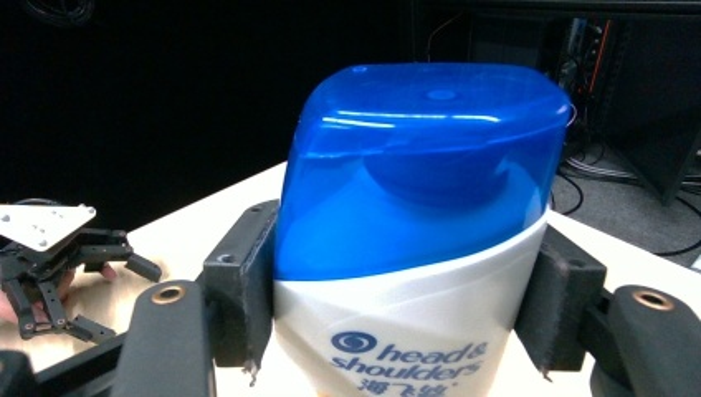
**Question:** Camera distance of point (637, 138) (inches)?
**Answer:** Point (637, 138) sits about 52.5 inches away.

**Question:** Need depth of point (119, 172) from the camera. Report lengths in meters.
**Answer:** About 0.917 meters.

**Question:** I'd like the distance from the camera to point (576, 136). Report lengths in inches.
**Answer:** About 63.2 inches from the camera.

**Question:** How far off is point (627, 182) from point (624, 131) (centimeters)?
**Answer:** I'd say 22.8 centimeters.

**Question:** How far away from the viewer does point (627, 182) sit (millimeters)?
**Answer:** Close to 1503 millimeters.

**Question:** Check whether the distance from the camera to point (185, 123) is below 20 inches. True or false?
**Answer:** False

